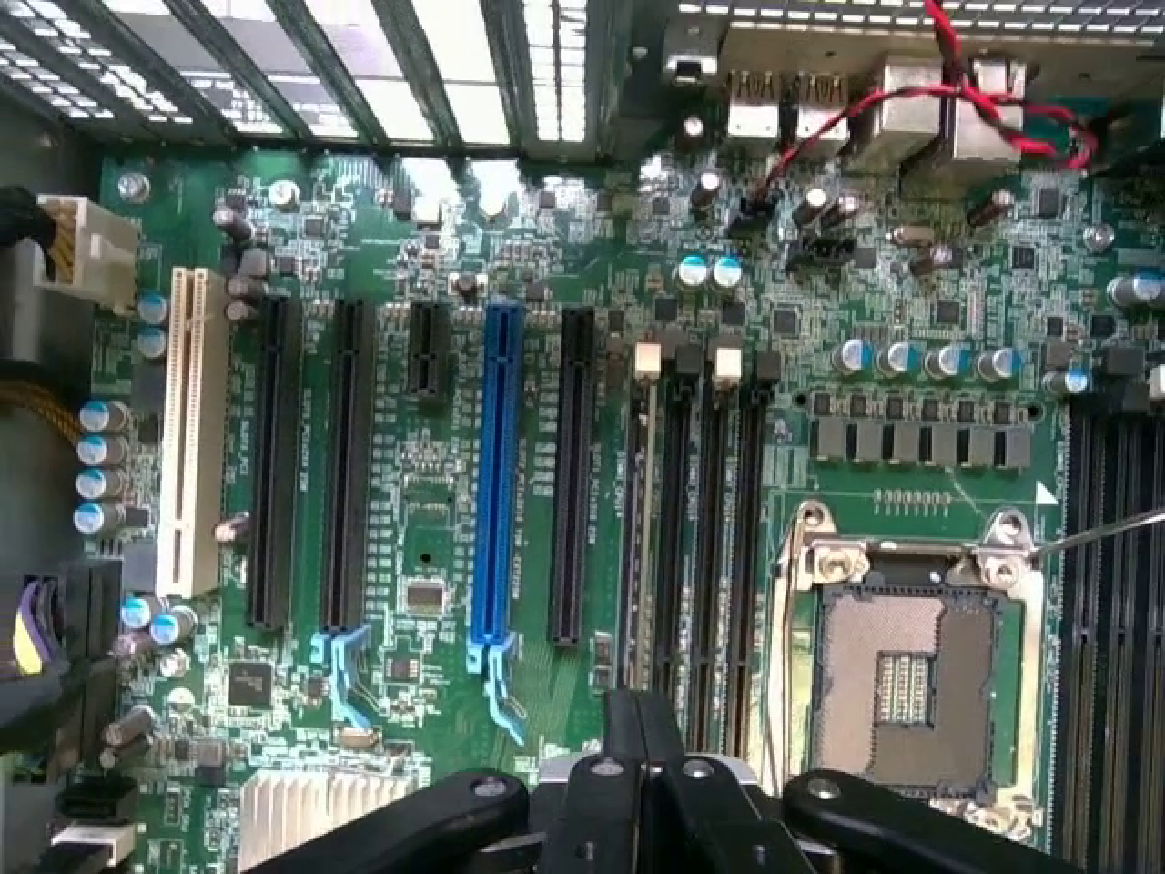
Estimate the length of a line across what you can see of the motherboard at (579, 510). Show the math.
Physical size ≈ 27.1 cm
Endpoints: (79, 513), (1062, 508)
Size in pixels = √((1062 - 79)² + (513 - 508)²) = 983 px
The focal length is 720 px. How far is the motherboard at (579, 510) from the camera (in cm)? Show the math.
Distance = focal length · physical size / size in pixels = 720 · 27.1 / 983 = 19.8 cm
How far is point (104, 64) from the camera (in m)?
0.159
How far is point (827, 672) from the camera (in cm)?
19.9
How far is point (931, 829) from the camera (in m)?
0.083
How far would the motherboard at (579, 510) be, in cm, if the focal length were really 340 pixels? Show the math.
Distance = focal length · physical size / size in pixels = 340 · 27.1 / 983 = 9.4 cm
